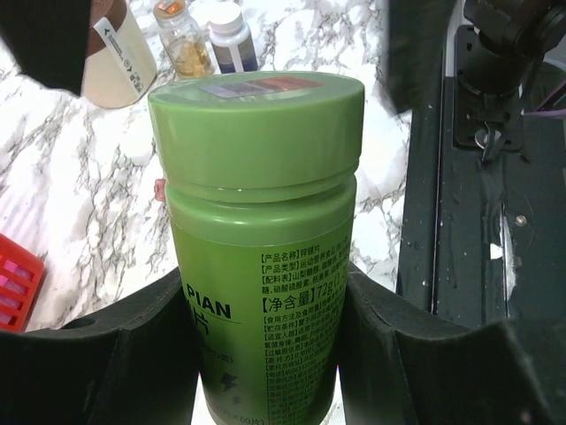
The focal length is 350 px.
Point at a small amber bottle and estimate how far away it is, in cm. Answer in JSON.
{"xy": [181, 37], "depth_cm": 41.9}
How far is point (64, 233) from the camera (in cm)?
39.1
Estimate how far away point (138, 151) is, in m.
0.432
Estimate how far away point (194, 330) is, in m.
0.100
